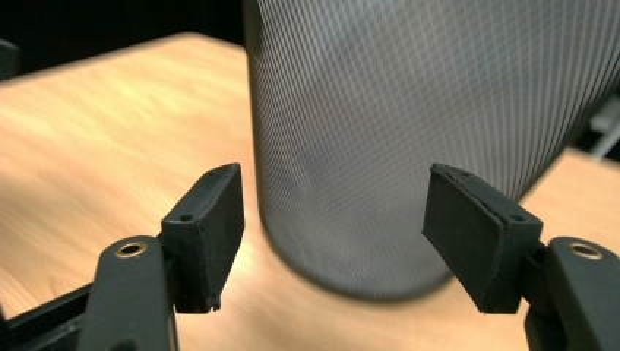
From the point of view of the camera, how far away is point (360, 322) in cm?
21.7

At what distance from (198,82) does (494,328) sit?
1.479ft

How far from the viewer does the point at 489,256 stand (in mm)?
74

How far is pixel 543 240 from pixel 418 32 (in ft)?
0.878

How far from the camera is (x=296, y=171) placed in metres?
0.190

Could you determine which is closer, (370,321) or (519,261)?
(519,261)

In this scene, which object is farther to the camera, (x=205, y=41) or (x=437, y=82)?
(x=205, y=41)

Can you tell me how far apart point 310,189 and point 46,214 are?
229mm

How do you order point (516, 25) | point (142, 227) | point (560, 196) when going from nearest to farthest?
1. point (516, 25)
2. point (142, 227)
3. point (560, 196)

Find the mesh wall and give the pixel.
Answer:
[439, 94]

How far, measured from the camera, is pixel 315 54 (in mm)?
148

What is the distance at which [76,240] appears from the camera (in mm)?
243

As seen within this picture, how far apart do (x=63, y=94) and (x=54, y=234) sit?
0.802 feet

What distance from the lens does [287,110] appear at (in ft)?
0.563

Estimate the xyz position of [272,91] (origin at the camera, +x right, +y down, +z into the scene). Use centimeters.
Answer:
(-2.0, -4.6, 17.4)

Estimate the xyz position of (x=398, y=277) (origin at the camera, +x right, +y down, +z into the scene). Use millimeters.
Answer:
(58, 67, 208)

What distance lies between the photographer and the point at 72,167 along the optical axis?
0.992ft

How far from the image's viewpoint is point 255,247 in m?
0.254
